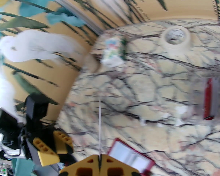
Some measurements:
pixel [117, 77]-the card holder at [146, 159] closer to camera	card holder at [146, 159]
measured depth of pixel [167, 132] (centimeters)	28.0
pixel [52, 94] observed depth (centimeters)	70.0
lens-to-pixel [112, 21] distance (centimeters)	67.6
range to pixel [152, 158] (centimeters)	27.1
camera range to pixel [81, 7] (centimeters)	63.6
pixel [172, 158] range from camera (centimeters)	23.5
